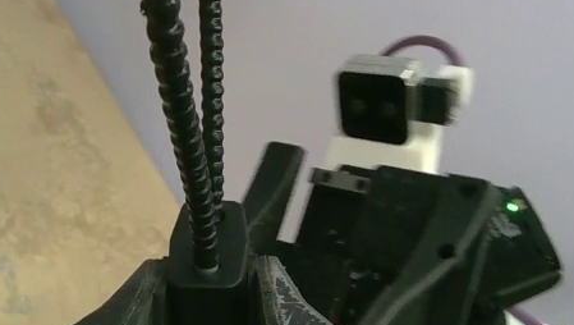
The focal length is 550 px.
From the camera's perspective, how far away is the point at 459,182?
0.845 feet

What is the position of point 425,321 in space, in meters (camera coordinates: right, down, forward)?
(0.059, 0.068, 0.240)

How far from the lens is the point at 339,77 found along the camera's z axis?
0.992 feet

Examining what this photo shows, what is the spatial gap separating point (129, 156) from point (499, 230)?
0.534m

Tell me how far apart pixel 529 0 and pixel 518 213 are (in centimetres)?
45.0

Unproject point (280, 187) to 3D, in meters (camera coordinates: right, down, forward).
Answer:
(-0.004, 0.013, 0.280)

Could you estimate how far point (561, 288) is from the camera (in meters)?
0.741

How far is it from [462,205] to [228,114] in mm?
565

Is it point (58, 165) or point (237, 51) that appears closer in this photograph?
point (58, 165)

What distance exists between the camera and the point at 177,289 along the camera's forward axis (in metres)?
0.120

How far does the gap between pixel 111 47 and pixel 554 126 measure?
605 millimetres

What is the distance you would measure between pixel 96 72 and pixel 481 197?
646 mm

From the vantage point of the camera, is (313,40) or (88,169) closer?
(88,169)

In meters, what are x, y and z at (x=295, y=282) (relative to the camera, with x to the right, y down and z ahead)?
(0.004, 0.060, 0.275)

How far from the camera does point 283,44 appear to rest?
0.749m

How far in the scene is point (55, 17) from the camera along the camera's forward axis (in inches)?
29.18

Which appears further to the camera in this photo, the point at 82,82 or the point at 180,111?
the point at 82,82

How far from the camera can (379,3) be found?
2.341ft

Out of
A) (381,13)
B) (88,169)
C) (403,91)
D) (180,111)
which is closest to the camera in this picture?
(180,111)

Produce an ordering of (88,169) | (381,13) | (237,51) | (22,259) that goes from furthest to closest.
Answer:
(237,51)
(381,13)
(88,169)
(22,259)

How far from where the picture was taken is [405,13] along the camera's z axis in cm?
71.0

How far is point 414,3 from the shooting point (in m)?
0.705

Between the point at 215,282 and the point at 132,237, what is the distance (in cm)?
55.7
